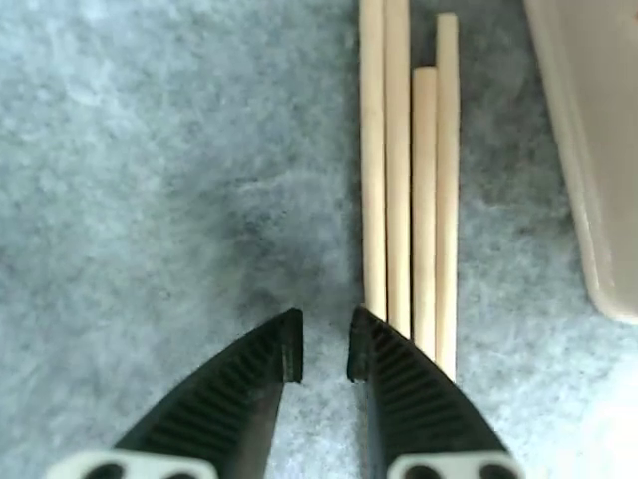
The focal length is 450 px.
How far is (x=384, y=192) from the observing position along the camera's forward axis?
114 mm

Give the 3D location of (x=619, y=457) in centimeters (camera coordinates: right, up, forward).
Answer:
(9.8, -7.4, 15.1)

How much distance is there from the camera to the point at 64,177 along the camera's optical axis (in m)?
0.11

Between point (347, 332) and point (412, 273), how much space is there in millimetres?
25

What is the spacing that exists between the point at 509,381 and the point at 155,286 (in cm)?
10.7

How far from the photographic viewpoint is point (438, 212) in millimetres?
117

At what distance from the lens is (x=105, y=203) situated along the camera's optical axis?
11.0 cm

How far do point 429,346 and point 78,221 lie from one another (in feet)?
0.32

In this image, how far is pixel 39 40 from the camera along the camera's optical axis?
0.10m

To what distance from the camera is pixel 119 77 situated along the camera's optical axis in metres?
0.10

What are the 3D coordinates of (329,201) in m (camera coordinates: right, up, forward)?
(0.000, 0.010, 0.116)

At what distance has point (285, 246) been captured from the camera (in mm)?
118

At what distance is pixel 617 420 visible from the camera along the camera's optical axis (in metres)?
0.15

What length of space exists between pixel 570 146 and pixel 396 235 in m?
0.05

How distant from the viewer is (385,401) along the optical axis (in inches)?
3.59

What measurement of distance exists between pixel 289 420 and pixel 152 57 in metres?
0.10

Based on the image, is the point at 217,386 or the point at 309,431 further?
the point at 309,431

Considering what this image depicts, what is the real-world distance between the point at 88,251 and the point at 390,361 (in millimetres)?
79

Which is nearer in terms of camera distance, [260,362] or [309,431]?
[260,362]

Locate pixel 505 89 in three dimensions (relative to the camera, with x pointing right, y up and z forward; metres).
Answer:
(0.044, 0.038, 0.114)

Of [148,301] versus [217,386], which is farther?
[148,301]
